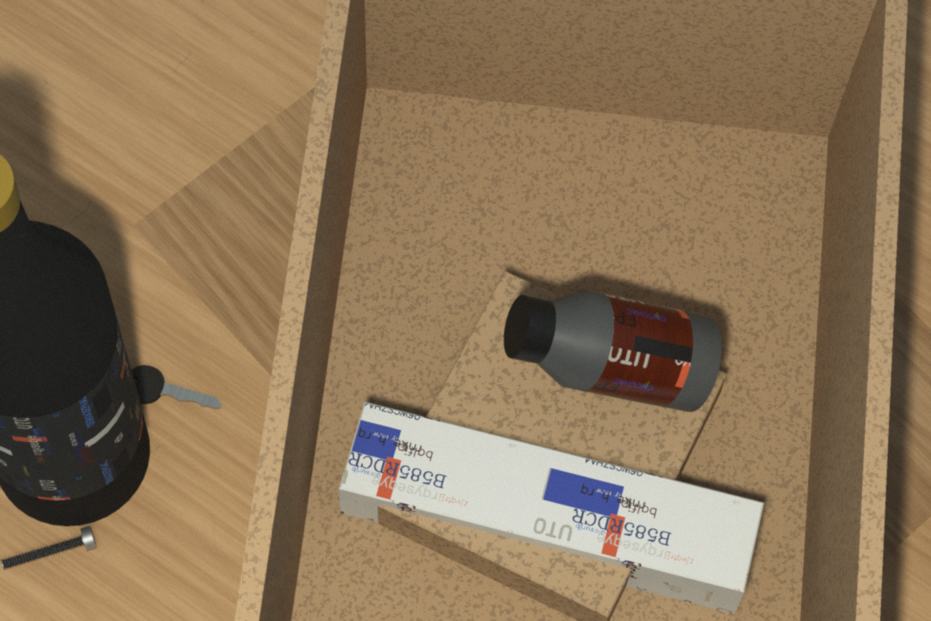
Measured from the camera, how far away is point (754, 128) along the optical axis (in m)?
1.27

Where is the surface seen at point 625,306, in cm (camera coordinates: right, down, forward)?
(7.4, -0.2, 113.3)

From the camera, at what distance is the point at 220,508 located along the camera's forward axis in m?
1.19

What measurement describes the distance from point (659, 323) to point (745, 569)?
12.1 centimetres

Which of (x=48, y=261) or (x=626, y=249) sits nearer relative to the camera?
(x=48, y=261)

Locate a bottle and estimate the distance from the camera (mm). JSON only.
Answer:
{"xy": [617, 347], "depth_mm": 1122}

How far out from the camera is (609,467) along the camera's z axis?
1.15 metres

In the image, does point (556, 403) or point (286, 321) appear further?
point (556, 403)

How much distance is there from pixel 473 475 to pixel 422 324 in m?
0.10

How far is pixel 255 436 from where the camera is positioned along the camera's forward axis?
1200 mm

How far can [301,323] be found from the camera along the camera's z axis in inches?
40.92

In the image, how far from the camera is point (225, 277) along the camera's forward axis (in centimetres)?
123.2

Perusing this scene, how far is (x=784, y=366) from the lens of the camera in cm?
121.8

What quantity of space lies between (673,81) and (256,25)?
0.23m

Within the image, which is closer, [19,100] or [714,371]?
[714,371]

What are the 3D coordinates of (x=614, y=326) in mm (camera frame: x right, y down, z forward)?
(68, 7, 1123)

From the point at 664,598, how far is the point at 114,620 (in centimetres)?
26.2

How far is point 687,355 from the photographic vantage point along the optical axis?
3.723ft

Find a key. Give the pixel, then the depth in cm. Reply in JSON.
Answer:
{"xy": [158, 387], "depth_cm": 120.4}
